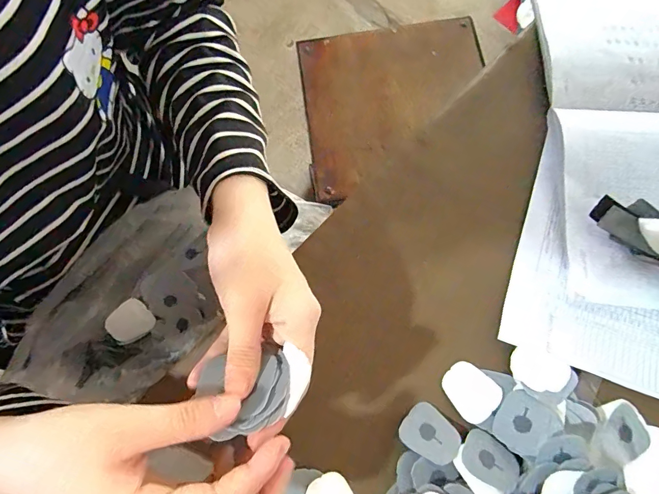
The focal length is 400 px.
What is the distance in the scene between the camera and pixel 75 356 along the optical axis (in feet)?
1.222

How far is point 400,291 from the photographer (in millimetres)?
316

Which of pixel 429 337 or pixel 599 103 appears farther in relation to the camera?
pixel 599 103

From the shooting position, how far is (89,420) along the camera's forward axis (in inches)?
7.89

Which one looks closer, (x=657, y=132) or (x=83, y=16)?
(x=83, y=16)

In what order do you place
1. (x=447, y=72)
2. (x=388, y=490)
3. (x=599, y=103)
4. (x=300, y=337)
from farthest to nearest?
(x=447, y=72) → (x=599, y=103) → (x=388, y=490) → (x=300, y=337)

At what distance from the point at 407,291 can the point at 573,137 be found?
0.186 meters

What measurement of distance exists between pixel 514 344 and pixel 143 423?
0.818 ft

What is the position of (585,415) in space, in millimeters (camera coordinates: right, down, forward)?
(177, 117, 276)

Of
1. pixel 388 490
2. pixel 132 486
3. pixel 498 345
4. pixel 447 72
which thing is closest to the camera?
pixel 132 486

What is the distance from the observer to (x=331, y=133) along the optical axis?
617mm

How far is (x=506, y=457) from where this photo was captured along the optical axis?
27.4 cm

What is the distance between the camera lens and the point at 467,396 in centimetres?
29.2

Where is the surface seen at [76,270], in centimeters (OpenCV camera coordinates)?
(-21.7, 2.0, 34.3)

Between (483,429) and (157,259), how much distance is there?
304 millimetres

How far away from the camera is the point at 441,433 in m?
0.280

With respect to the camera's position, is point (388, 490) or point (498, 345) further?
point (498, 345)

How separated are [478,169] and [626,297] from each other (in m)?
0.148

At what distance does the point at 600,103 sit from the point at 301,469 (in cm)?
38.1

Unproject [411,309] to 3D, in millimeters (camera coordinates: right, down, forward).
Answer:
(64, 49, 312)

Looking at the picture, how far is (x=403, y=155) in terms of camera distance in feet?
1.166

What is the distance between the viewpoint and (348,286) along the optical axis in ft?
1.050

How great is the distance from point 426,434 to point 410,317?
8.3cm
